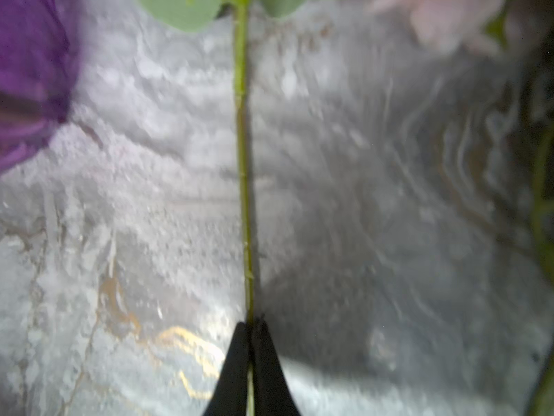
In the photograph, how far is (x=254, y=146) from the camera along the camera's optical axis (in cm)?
9.3

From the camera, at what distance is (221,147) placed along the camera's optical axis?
9.5cm

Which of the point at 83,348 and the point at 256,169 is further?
the point at 83,348

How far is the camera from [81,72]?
9.8 centimetres

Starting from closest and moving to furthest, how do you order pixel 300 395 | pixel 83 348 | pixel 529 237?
pixel 300 395
pixel 529 237
pixel 83 348

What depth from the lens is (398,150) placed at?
8.7cm

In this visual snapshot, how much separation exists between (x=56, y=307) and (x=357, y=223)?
0.158 metres

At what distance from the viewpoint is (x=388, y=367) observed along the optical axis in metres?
0.094

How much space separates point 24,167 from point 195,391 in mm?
138

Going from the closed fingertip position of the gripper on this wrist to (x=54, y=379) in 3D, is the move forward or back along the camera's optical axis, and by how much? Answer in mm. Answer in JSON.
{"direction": "forward", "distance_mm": 24}

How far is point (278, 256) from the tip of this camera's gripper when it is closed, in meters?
0.032

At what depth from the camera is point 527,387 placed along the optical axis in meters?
0.088

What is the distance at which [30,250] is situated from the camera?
114 mm

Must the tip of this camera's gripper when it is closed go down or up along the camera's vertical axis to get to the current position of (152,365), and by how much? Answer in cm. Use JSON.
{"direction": "down", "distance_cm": 2.3}

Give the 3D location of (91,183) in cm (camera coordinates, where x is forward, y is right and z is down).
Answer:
(10.4, -9.0, -1.1)

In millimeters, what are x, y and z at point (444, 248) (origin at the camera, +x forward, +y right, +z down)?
(89, 58, 13)

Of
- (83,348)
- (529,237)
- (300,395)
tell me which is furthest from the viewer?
(83,348)

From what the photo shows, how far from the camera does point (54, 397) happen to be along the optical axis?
121 millimetres

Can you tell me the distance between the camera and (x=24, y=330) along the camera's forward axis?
120mm

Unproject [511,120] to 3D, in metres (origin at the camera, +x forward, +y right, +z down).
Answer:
(0.082, 0.074, -0.026)

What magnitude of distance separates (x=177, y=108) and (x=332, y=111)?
2.51 inches

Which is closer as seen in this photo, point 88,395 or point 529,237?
point 529,237

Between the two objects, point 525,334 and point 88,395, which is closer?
point 525,334

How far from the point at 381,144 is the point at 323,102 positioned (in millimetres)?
25

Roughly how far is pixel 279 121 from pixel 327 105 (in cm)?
1.8

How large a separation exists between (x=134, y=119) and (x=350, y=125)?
9.2cm

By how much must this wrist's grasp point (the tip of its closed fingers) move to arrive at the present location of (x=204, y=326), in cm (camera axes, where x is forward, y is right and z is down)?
(0.8, -2.4, 0.1)
